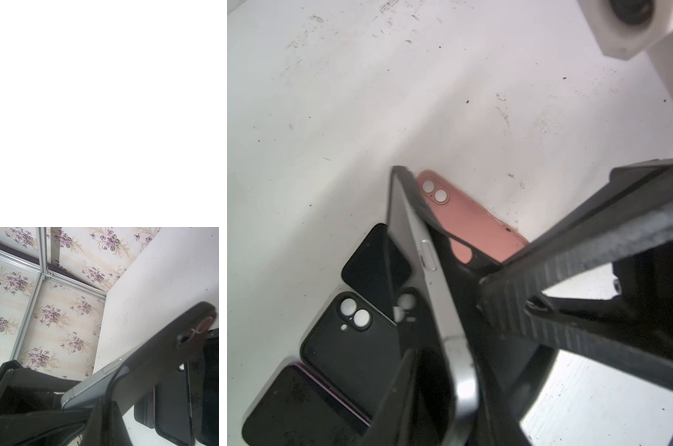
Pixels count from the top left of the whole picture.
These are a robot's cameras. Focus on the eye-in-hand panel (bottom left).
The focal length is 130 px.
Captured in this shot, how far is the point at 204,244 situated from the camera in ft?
0.855

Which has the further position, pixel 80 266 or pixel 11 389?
pixel 80 266

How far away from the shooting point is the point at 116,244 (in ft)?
1.780

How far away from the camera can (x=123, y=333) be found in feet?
1.606

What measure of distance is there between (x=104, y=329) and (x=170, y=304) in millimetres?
423

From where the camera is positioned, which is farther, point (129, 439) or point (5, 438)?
point (5, 438)

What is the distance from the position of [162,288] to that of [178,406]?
0.255 m

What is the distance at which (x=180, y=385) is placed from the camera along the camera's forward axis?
23.5 cm

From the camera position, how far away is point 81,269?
73.3 centimetres

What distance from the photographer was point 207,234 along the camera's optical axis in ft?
0.854

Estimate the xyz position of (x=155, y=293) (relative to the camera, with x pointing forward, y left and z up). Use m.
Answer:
(0.366, -0.127, 0.112)

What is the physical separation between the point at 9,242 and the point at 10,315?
36.2 centimetres

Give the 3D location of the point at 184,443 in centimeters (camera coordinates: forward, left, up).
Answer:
(20.9, -11.3, -15.2)

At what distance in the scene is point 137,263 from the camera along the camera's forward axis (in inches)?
20.51

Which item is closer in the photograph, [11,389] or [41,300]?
[11,389]

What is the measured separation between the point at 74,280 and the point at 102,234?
31.8cm

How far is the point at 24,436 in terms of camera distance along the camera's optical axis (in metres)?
0.088
